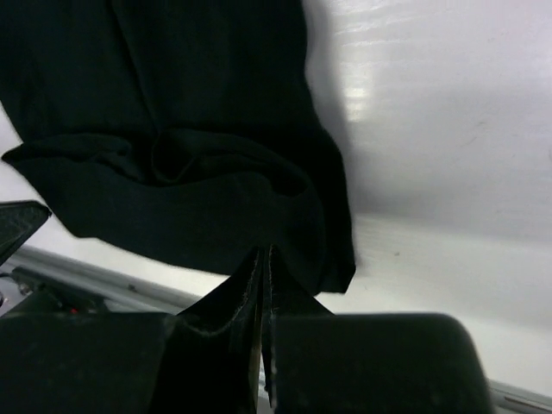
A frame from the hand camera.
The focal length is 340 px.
1. Need depth of pixel column 447, row 62 from the camera.
11.0 cm
2. From the camera's viewpoint, is pixel column 523, row 342 closer in than pixel column 305, row 300? Yes or no?
no
3. distance from pixel column 523, row 342 to pixel column 447, row 62?
13.5 cm
